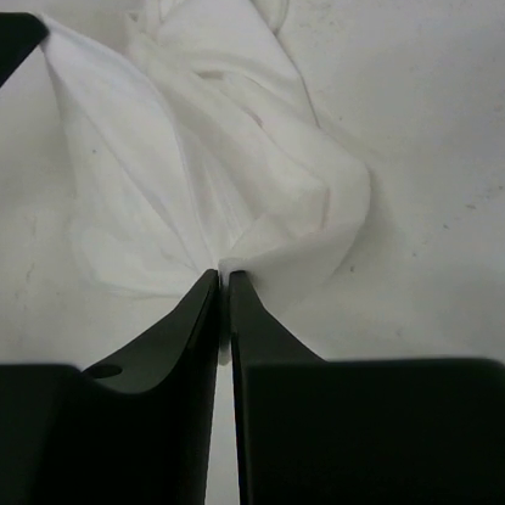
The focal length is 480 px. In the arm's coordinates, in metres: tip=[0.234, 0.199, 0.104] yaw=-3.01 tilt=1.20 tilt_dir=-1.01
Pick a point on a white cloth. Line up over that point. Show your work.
White cloth: at (207, 167)
Going straight down, the gripper lands at: (285, 278)
Offset right in the picture ≈ -0.069 m
Offset up in the picture ≈ 0.057 m
Picture right, in the arm's axes = (cos(yaw), sin(yaw)) = (cos(-3.01), sin(-3.01)) = (-0.991, -0.131)
Picture up, in the arm's axes = (-sin(yaw), cos(yaw)) = (0.131, -0.991)
Move = offset right × picture right + offset up × picture up = -0.069 × (-0.991, -0.131) + 0.057 × (0.131, -0.991) = (0.076, -0.047) m
New position = tip + move = (0.234, 0.199) + (0.076, -0.047) = (0.310, 0.152) m
Length of the move = √(0.076² + (-0.047)²) = 0.089 m
Lined up before moving (within 0.02 m)? 0.089 ≥ 0.02, so no
